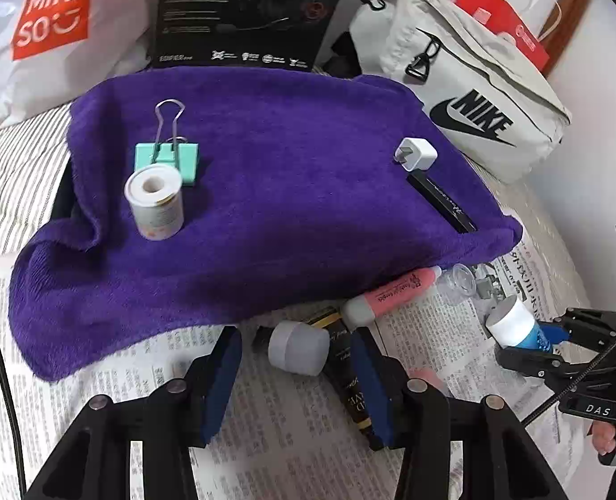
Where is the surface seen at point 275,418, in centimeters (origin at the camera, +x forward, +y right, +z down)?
(11.0, -1.5, 7.8)

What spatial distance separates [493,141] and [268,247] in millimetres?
355

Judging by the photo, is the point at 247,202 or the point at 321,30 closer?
the point at 247,202

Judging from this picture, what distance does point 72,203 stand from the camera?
10.3 cm

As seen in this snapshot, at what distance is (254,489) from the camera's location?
3.38 inches

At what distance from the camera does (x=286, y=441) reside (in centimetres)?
10.4

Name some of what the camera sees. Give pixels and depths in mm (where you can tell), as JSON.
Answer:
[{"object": "purple towel", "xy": [256, 176], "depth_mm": 179}, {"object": "clear cap", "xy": [459, 284]}, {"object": "black-and-gold tube", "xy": [352, 382]}, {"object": "grey-capped stick", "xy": [300, 349], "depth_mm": 112}, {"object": "pink tube", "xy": [390, 297], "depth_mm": 150}]

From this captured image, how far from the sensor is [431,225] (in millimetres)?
211

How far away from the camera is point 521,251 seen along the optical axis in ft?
0.820

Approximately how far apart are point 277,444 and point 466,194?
26.1 centimetres

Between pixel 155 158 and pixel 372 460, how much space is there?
0.692 feet

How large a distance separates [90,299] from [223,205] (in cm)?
9.7

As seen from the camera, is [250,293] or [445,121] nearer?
[250,293]

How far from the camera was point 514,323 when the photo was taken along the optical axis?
153 mm

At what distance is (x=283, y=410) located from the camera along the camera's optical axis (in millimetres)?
113

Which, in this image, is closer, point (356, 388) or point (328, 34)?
point (356, 388)

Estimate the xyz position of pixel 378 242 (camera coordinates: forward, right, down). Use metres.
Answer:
(0.180, 0.047, -0.005)

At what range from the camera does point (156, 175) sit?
0.396ft
